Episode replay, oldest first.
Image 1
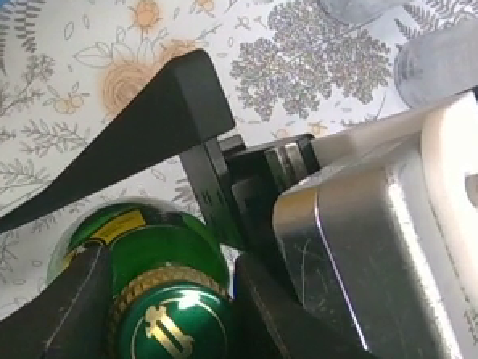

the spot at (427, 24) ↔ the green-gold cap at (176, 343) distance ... 478 millimeters.
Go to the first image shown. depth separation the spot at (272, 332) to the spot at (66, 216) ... 299 millimeters.
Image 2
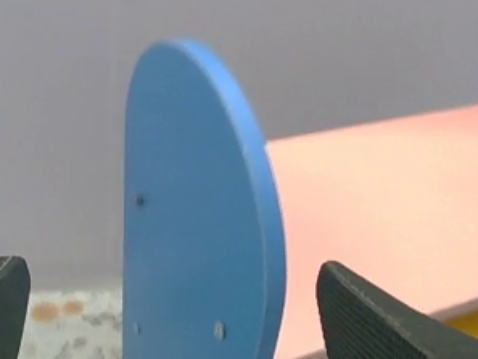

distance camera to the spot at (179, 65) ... 336 millimeters.
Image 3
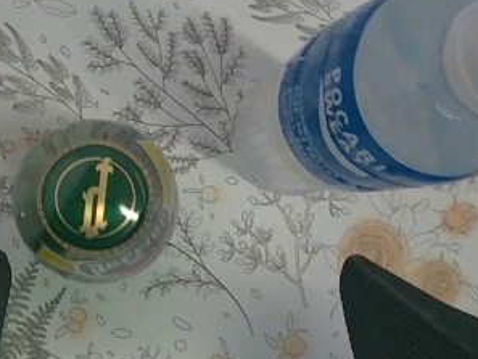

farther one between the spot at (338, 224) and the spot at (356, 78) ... The spot at (338, 224).
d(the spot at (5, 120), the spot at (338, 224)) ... 187 millimeters.
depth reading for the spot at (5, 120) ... 318 millimeters.
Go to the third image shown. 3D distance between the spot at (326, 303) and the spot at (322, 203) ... 54 millimeters.
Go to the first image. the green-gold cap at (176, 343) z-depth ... 124 millimeters.
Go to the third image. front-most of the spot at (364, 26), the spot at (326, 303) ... The spot at (364, 26).
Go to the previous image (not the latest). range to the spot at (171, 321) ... 433 millimeters.
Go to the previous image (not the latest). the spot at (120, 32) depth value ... 748 millimeters.
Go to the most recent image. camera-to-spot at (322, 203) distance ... 351 millimeters.
